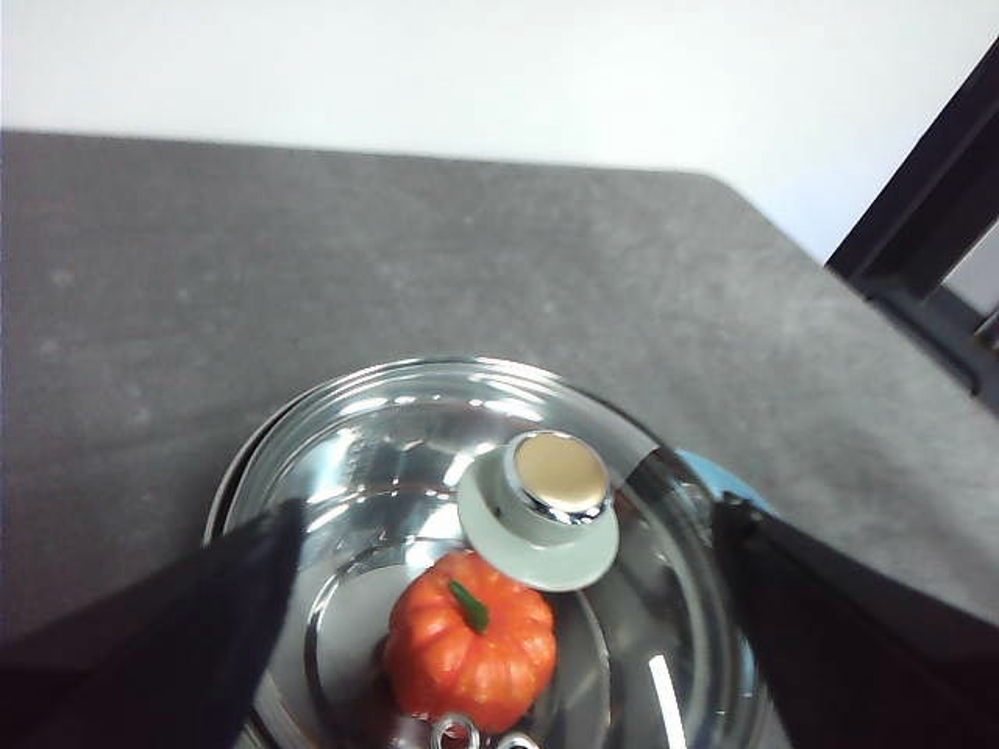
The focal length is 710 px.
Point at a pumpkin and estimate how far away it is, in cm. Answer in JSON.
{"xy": [470, 646], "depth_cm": 31.7}
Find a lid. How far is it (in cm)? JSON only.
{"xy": [380, 443], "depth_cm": 37.9}
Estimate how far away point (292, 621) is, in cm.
35.9
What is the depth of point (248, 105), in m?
0.69
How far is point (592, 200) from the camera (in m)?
0.92
